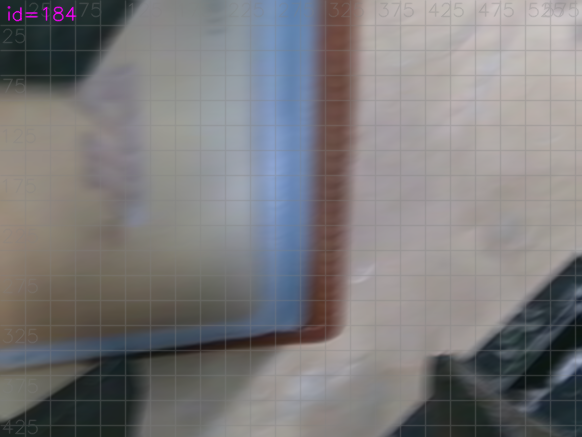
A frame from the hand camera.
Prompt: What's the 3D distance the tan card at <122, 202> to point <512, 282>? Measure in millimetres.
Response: 111 mm

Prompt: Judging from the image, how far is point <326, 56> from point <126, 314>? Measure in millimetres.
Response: 68 mm

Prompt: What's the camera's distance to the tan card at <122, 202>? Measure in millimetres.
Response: 144 mm

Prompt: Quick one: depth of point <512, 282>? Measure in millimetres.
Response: 201 mm

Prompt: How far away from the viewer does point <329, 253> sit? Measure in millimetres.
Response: 170 mm

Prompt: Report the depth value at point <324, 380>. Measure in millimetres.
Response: 181 mm

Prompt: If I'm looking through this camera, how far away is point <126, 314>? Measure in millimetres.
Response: 150 mm

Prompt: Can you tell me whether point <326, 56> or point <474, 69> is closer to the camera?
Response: Point <326, 56>

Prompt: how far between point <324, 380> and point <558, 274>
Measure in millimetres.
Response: 77 mm

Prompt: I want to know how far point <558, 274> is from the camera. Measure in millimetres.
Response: 208 mm

